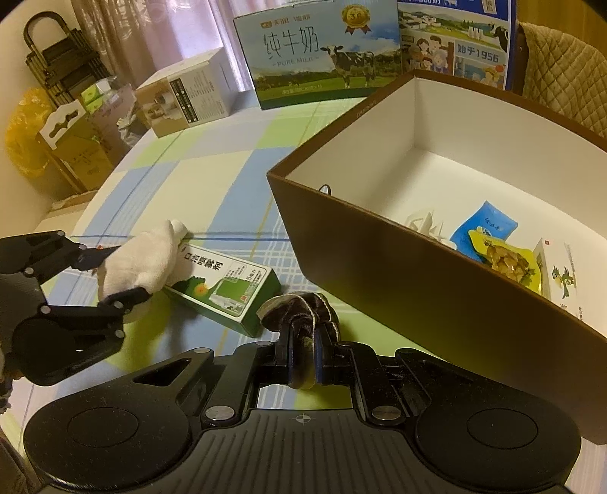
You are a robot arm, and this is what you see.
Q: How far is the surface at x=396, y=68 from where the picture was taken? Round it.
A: From the look of it, the surface at x=396, y=68 is 40 cm from the camera.
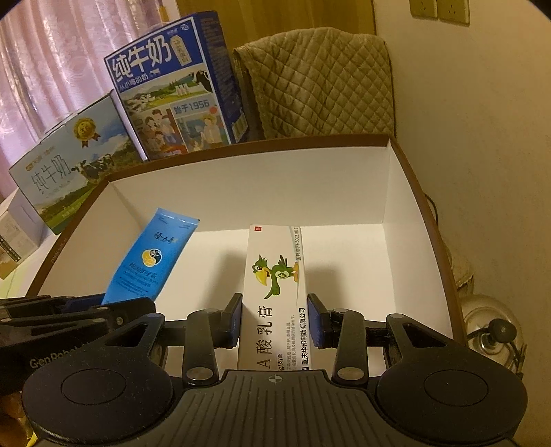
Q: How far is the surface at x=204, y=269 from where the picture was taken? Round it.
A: From the look of it, the surface at x=204, y=269 is 30 cm from the camera.
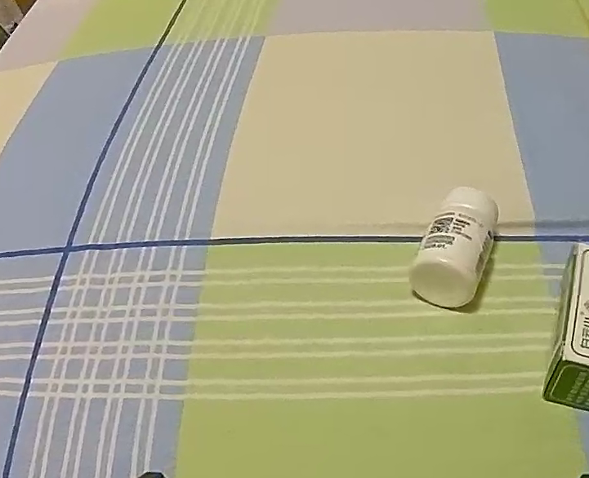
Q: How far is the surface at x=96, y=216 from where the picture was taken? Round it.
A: From the look of it, the surface at x=96, y=216 is 29 cm from the camera.
